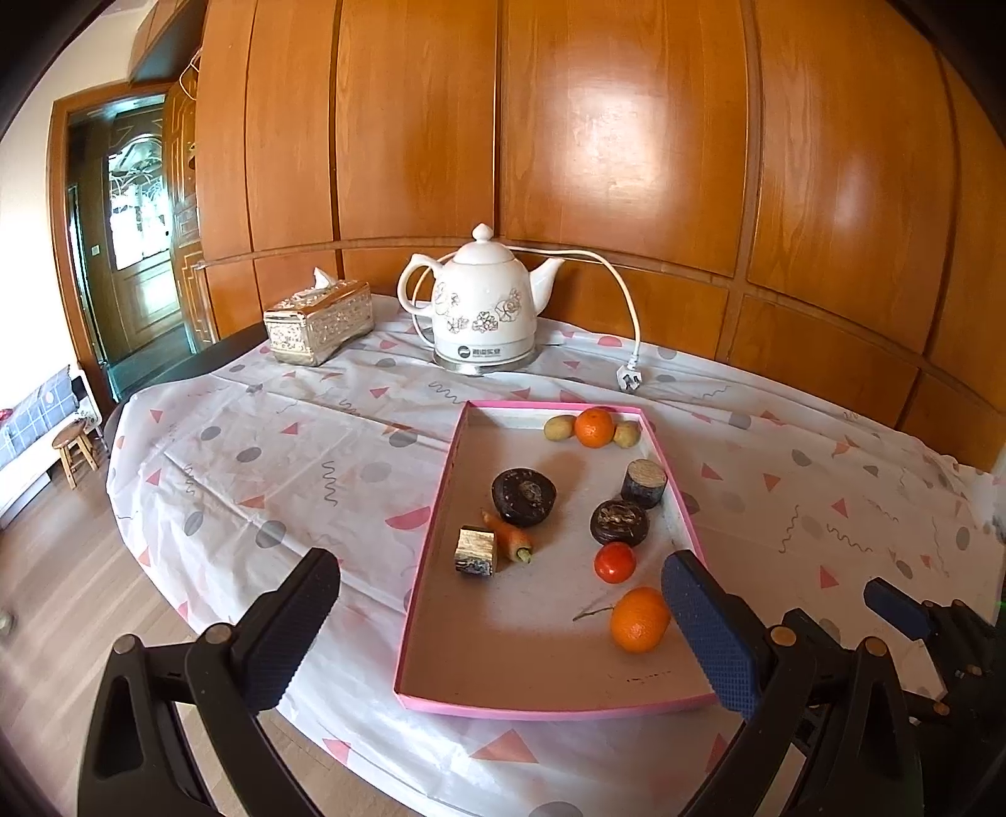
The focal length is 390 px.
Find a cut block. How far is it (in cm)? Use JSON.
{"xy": [476, 552], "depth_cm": 24.1}
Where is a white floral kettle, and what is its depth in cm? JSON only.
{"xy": [485, 314], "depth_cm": 47.4}
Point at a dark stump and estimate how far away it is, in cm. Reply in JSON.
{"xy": [643, 482], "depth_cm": 29.9}
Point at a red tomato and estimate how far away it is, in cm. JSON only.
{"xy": [615, 561], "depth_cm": 24.2}
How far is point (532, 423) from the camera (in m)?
0.40
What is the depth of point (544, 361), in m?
0.55
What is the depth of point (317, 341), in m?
0.55
